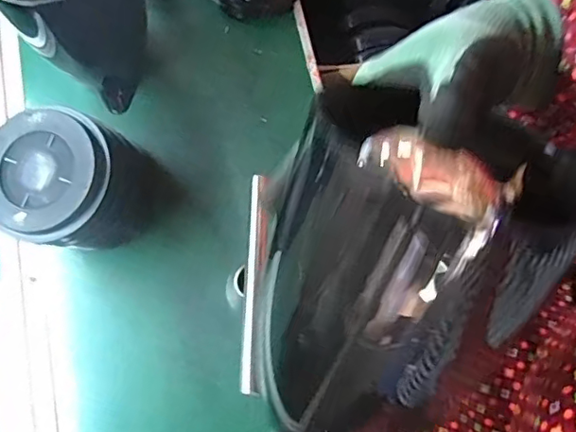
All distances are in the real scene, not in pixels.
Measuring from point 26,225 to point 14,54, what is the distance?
259mm

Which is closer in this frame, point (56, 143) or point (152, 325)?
point (56, 143)

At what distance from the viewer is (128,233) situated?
1.923 ft

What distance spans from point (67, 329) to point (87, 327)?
2.1 cm

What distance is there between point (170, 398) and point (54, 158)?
0.255 m

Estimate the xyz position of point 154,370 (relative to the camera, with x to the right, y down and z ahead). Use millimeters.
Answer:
(-134, 154, 558)

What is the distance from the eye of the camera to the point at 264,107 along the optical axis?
637 millimetres

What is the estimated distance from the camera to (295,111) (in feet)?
2.082

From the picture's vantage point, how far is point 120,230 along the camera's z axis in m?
0.582

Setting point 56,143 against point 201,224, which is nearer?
point 56,143

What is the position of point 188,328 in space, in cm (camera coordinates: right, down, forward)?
(-10.1, 11.3, 56.4)

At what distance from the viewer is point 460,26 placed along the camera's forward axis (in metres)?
0.306

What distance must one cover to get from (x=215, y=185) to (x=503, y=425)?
0.362m

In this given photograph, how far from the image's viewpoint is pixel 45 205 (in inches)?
19.00

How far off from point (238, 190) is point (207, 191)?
34 mm

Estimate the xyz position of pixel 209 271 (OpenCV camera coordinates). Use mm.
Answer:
(-82, 58, 583)

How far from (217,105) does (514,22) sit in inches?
15.11

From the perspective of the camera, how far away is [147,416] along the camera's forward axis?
0.550m

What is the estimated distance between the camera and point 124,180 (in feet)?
1.927

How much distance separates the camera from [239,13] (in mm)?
663
